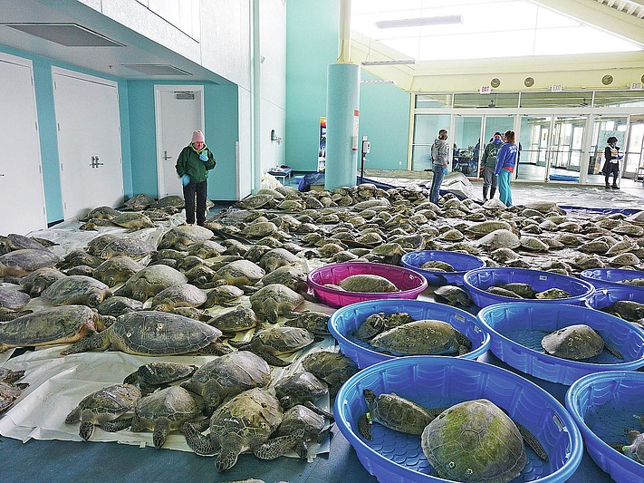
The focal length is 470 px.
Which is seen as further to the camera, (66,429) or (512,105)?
(512,105)

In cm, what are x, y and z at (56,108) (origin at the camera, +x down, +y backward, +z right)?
(-207, -712, -412)

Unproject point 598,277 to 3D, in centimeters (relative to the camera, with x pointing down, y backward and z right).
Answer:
(37, -477, 279)

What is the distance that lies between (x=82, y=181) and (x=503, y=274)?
22.7ft

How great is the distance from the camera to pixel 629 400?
251 centimetres

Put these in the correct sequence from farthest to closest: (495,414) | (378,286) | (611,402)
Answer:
(378,286)
(611,402)
(495,414)

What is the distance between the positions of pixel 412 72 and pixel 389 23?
303 cm

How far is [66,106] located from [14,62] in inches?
50.5

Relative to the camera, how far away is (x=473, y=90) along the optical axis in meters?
15.9

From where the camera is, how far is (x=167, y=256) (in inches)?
206

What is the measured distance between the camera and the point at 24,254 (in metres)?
4.79

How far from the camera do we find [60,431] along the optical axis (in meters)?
2.28

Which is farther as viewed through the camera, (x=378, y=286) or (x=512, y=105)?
(x=512, y=105)

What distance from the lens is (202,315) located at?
353 cm

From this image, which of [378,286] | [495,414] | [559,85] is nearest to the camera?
[495,414]

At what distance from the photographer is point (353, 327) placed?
3367 mm

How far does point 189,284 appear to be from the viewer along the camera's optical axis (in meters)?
4.10

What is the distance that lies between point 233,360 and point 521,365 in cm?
178

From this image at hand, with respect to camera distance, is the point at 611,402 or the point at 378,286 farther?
the point at 378,286

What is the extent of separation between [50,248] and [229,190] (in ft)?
14.9

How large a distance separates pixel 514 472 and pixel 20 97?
717 centimetres

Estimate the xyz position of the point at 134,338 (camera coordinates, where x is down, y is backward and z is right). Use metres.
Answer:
(0.63, -2.97, -1.21)

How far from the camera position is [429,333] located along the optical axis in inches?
116
